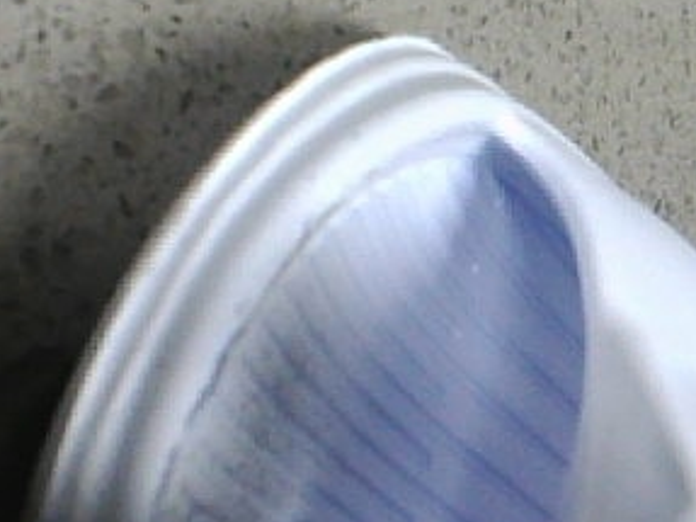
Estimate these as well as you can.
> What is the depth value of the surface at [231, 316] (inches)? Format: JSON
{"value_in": 4.8}
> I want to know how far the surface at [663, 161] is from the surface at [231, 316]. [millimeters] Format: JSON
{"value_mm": 131}
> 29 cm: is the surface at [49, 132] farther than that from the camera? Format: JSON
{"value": false}
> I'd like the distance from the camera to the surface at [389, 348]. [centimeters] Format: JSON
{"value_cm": 14.2}
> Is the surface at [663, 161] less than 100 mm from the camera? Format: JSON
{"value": false}
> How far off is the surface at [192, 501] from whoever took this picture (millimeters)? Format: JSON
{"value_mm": 120}
